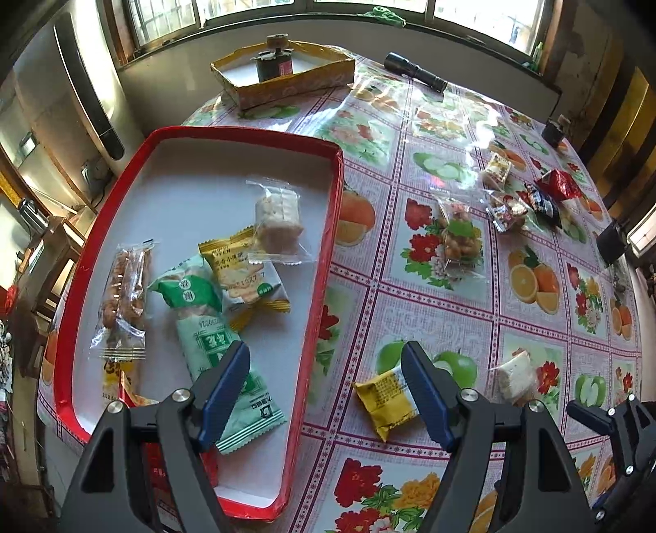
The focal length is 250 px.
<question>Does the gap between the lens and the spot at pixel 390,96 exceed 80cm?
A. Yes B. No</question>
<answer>B</answer>
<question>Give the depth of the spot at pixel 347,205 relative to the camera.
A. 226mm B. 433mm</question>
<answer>A</answer>
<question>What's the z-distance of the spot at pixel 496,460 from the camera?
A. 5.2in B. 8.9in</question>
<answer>A</answer>
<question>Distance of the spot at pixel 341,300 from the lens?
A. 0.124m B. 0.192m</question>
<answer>B</answer>
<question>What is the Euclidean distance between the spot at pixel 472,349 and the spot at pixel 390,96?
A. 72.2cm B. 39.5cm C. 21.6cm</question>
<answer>B</answer>
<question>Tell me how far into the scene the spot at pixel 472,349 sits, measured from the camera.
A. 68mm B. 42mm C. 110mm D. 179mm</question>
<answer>D</answer>
